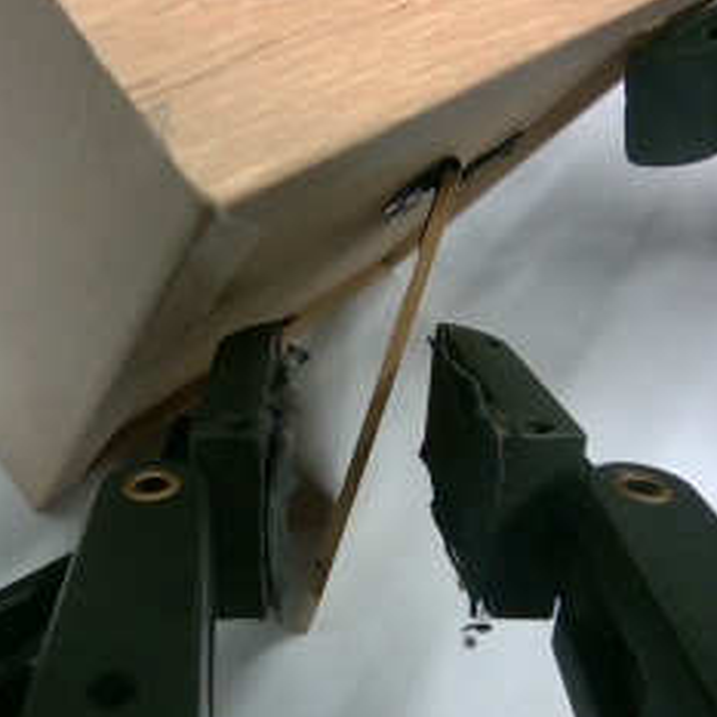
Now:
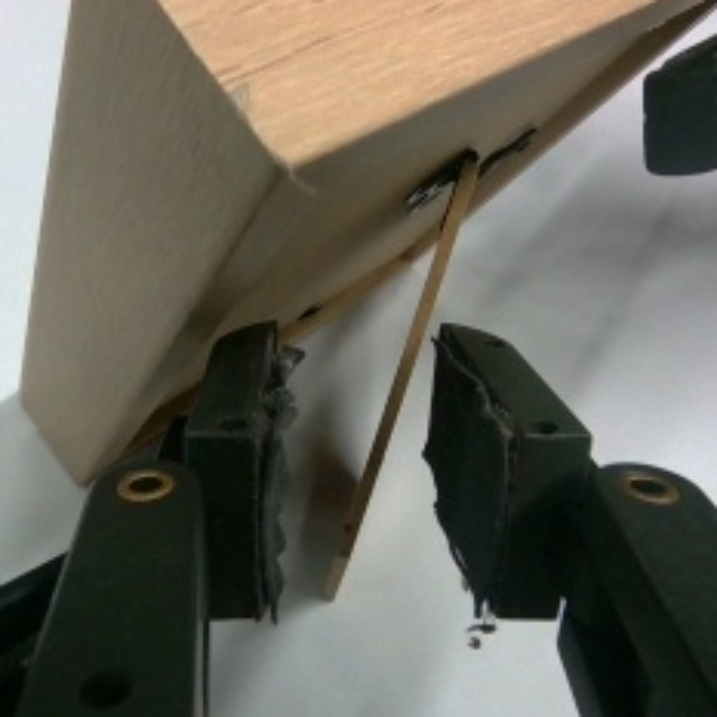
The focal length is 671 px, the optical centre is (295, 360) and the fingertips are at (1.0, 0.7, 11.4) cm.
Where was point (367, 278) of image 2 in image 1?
[347, 284]
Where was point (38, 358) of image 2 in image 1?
out of view
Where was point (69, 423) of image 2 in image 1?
[22, 446]
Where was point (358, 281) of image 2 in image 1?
[336, 285]
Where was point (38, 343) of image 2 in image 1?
out of view
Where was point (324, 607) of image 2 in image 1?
[299, 638]
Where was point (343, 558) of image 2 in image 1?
[315, 595]
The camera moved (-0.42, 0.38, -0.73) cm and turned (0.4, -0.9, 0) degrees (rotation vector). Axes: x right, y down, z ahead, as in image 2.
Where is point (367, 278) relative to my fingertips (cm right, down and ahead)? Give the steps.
Same point in image 1: (347, 284)
Lens distortion: small
Without the rotation = (347, 284) rotated by (-0.4, 0.9, 0) degrees = (358, 289)
Parallax in y = 289 − 278 = 11 px
Pixels from centre = 289 − 360 = -71 px
Depth = (focal length × move down − pixels from centre × move ahead) ÷ parallax = (671 × 0.38 − (-71) × (-0.73)) ÷ 11 = (254.98 − 51.83) ÷ 11 = 203.15 ÷ 11 = 18.5 cm
Right of the camera = (x − centre x) × depth ÷ focal length = (367 − 295) × 18.5 ÷ 671 = 2.0 cm
Down from the camera = (y − centre y) × depth ÷ focal length = (278 − 360) × 18.5 ÷ 671 = -2.3 cm
Offset = (right, down, depth) − fingertips = (2.0, -2.3, 18.5) − (1.0, 0.7, 11.4) = (1.0, -3.0, 7.1) cm
Between the fingers? no
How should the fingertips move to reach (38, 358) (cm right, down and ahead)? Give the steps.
Same point in image 1: out of view, so can't triangulate
Estimated depth ≈ 12.9 cm
Right of the camera = (x − centre x) × depth ÷ focal length = (38 − 295) × 12.9 ÷ 671 = -4.9 cm
Down from the camera = (y − centre y) × depth ÷ focal length = (358 − 360) × 12.9 ÷ 671 = 0.0 cm
Offset = (right, down, depth) − fingertips = (-4.9, 0.0, 12.9) − (1.0, 0.7, 11.4) = (-5.9, -0.7, 1.5) cm
Between the fingers? no
